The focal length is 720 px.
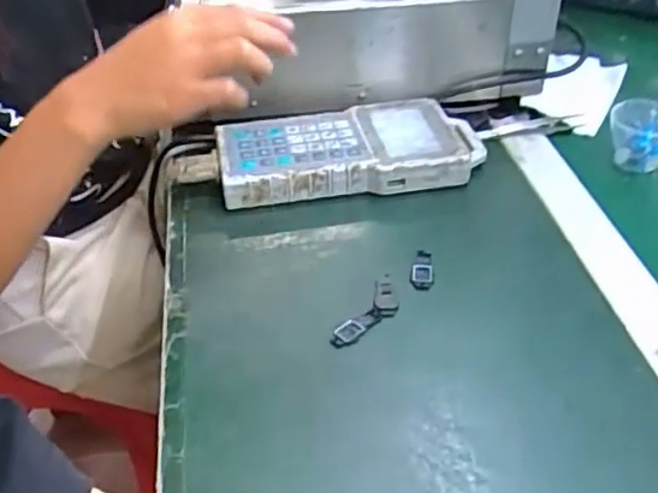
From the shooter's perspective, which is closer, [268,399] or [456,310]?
[268,399]

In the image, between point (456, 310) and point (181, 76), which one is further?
point (456, 310)

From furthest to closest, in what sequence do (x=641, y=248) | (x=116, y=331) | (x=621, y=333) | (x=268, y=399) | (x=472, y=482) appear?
(x=116, y=331), (x=641, y=248), (x=621, y=333), (x=268, y=399), (x=472, y=482)

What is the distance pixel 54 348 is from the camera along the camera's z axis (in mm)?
747

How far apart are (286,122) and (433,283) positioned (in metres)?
0.209

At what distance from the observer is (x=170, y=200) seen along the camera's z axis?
1.944 feet

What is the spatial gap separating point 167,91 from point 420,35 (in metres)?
0.280

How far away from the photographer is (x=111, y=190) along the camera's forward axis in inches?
30.73

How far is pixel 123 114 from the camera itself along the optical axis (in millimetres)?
473

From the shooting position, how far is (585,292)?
49.8 cm

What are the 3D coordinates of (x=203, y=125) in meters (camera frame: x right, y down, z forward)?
(-0.110, -0.106, 0.627)

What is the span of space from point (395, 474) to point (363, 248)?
0.184 meters

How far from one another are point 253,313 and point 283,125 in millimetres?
205

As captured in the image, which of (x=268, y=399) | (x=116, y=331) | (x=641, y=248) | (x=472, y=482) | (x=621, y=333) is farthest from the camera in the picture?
(x=116, y=331)

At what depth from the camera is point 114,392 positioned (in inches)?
30.41

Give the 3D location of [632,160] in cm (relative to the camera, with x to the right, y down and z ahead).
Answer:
(25.5, -7.2, 61.5)

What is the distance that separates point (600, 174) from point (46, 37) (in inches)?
23.29

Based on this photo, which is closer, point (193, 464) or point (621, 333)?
point (193, 464)

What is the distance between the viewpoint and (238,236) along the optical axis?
55.0 cm

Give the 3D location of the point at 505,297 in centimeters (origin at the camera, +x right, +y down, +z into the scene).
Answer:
(12.0, 3.5, 49.2)

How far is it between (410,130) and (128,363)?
1.254 feet

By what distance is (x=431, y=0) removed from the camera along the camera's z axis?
0.629 m

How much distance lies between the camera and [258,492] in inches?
15.09
